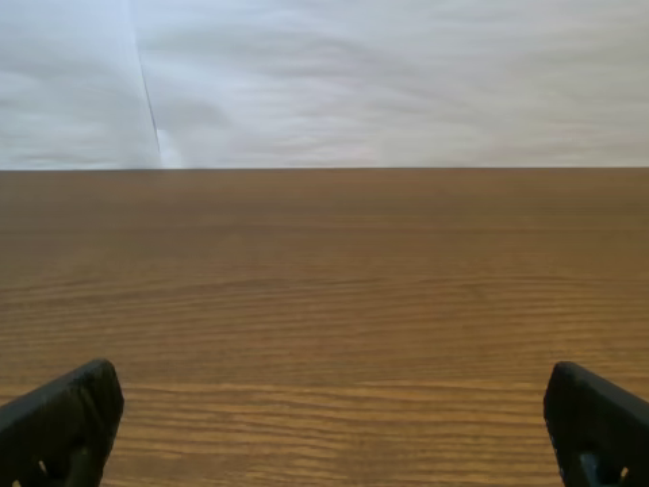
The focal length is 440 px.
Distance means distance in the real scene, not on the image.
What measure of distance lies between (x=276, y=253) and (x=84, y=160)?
0.37 meters

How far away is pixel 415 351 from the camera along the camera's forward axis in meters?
0.34

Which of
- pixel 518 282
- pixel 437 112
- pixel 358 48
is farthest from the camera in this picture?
pixel 437 112

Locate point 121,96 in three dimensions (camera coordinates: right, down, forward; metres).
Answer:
(-0.267, -0.193, 0.586)

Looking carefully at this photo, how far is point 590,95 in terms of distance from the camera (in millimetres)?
576

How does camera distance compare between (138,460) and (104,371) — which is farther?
(138,460)

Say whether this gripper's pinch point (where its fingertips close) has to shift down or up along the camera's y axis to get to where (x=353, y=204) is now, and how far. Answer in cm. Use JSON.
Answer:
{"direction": "up", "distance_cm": 7.9}

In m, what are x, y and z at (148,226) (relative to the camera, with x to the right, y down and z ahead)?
(-0.199, -0.019, 0.502)

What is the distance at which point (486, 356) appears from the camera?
0.33 metres

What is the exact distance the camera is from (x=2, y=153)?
0.63 meters

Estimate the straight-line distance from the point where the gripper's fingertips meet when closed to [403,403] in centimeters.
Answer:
21.7

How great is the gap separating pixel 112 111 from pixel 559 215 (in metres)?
0.58

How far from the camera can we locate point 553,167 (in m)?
0.63

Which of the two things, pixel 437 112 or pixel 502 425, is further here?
pixel 437 112

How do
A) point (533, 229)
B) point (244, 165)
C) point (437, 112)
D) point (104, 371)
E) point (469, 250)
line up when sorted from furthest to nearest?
point (244, 165) → point (437, 112) → point (533, 229) → point (469, 250) → point (104, 371)

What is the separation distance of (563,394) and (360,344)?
26.2 cm

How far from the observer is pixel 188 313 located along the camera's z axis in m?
0.38

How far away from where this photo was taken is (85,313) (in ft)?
1.25

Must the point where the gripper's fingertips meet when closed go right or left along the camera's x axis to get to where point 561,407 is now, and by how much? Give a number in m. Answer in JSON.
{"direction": "right", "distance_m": 0.046}

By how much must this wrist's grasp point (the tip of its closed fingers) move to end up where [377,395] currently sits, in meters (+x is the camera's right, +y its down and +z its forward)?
(0.035, 0.073, 0.203)

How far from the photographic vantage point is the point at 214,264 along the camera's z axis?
43.9 centimetres

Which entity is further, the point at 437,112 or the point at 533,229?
the point at 437,112

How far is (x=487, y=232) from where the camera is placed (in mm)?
486

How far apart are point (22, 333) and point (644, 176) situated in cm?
75.2

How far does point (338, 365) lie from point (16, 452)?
0.878 feet

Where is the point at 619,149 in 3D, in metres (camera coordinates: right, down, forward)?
(0.419, -0.133, 0.619)

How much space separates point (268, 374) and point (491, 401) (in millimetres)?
156
